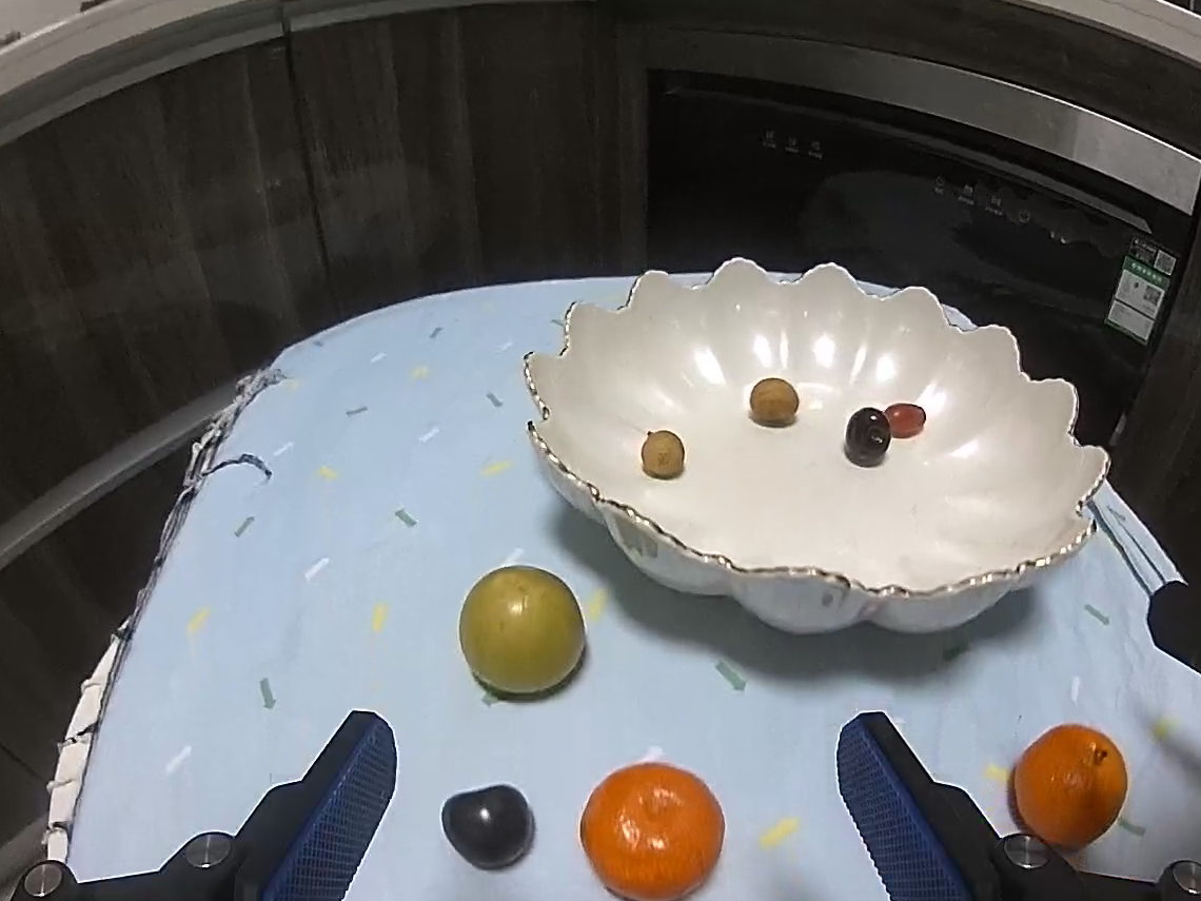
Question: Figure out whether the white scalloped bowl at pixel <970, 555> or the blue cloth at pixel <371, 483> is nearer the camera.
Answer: white scalloped bowl

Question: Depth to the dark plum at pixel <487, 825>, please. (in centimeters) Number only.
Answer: 18.9

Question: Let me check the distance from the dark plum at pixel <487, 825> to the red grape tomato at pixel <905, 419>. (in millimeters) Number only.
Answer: 308

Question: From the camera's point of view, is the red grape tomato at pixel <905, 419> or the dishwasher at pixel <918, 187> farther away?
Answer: dishwasher

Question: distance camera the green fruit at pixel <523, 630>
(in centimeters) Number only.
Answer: 22.9

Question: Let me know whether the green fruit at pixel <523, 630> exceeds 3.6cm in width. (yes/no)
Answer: yes

